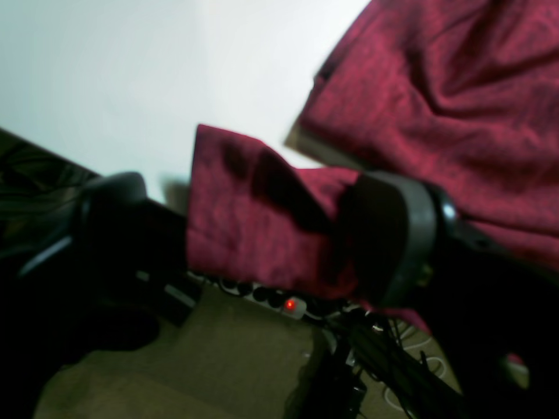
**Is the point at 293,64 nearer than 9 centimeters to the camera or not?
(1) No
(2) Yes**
1

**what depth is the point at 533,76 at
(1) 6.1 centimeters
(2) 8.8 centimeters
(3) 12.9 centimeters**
3

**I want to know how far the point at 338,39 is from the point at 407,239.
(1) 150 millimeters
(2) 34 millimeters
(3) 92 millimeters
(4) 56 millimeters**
3

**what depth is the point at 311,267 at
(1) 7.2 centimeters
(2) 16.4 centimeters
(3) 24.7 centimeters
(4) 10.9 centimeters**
4

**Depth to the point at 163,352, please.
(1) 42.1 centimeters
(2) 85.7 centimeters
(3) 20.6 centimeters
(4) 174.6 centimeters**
2

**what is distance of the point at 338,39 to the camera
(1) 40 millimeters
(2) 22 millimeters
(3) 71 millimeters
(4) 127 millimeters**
4

